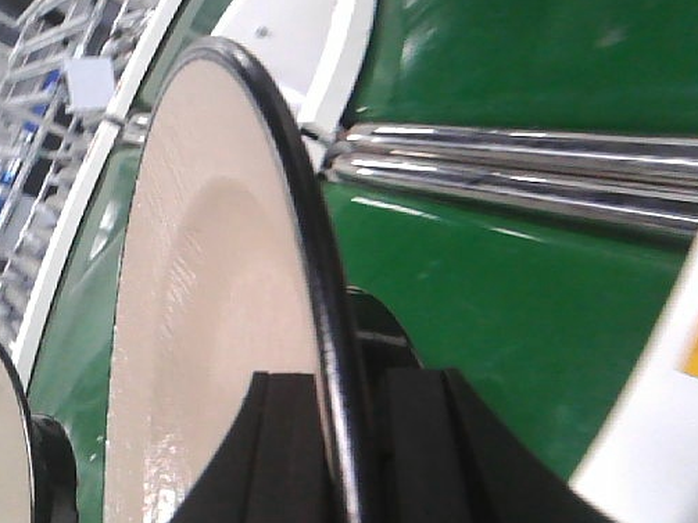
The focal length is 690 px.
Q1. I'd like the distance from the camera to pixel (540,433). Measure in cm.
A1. The depth is 41.8 centimetres.

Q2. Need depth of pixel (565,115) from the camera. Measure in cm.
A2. Depth: 49.5 centimetres.

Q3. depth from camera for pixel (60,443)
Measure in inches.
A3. It's roughly 16.0 inches from the lens.

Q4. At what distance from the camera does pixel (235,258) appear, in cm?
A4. I'd say 19.0 centimetres.

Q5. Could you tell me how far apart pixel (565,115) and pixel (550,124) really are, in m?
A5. ~0.013 metres

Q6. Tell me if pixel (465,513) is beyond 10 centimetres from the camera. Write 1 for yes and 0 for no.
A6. 0

